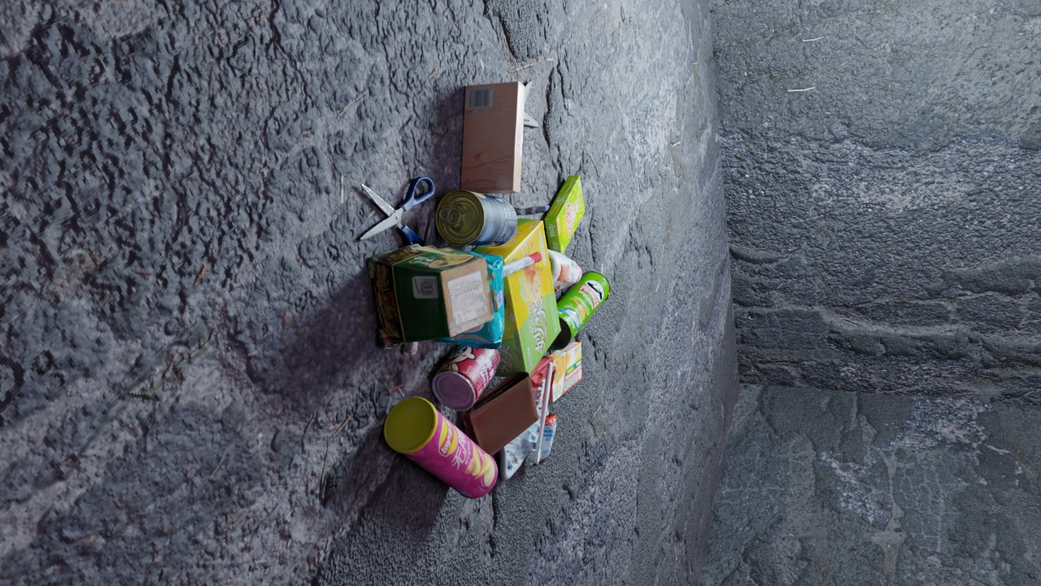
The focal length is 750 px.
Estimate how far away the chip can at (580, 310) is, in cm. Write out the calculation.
Edges: (607, 280), (550, 349)
True size across the line of sight: about 17.1 cm
Apparent size = sqrt((607 - 550)^2 + (349 - 280)^2) = 89 px
Depth = focal length * true size / apparent size = 750 * 17.1 / 89 = 144.1 cm
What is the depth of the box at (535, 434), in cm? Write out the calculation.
Edges: (550, 356), (503, 479)
True size across the line of sight: about 22.5 cm
Apparent size = sqrt((550 - 503)^2 + (479 - 356)^2) = 132 px
Depth = focal length * true size / apparent size = 750 * 22.5 / 132 = 127.8 cm
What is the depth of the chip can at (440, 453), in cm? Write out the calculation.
Edges: (391, 408), (487, 493)
True size across the line of sight: about 17.0 cm
Apparent size = sqrt((487 - 391)^2 + (493 - 408)^2) = 128 px
Depth = focal length * true size / apparent size = 750 * 17.0 / 128 = 99.6 cm
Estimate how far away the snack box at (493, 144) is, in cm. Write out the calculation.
Edges: (495, 83), (490, 193)
True size across the line of sight: about 15.9 cm
Apparent size = sqrt((495 - 490)^2 + (193 - 83)^2) = 110 px
Depth = focal length * true size / apparent size = 750 * 15.9 / 110 = 108.4 cm
